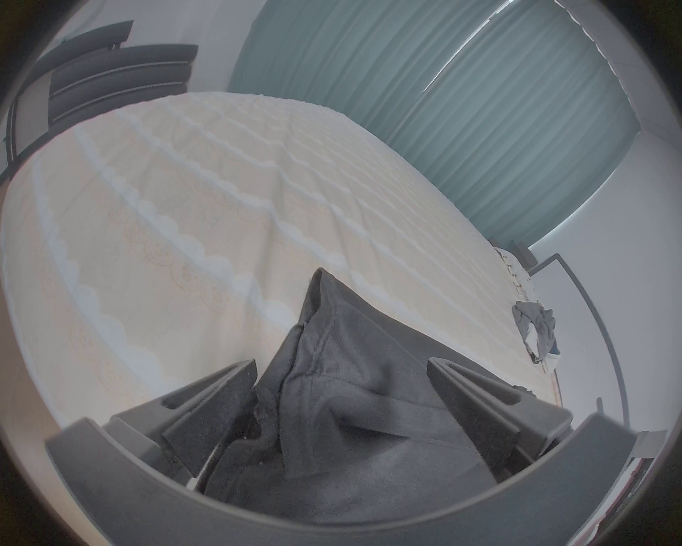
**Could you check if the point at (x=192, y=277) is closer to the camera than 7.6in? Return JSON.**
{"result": true}

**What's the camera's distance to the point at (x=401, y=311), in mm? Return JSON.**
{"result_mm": 191}

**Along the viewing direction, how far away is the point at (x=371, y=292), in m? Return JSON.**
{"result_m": 0.183}

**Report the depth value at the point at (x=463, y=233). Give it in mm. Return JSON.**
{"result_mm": 664}

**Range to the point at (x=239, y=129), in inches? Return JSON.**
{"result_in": 8.8}

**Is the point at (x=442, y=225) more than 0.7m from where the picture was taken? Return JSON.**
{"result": false}

